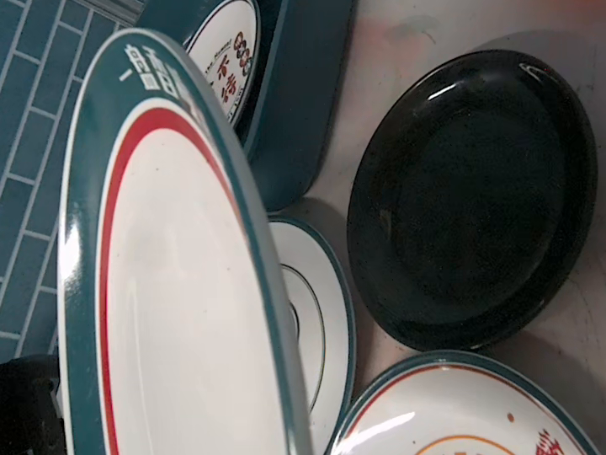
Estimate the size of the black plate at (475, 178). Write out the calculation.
Physical size ≈ 14.8 cm
Edges: (394, 336), (550, 68)
Apparent size = √((550 - 394)² + (336 - 68)²) = 310 px
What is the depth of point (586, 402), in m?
0.235
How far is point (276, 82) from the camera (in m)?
0.381
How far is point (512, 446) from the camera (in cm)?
23.9
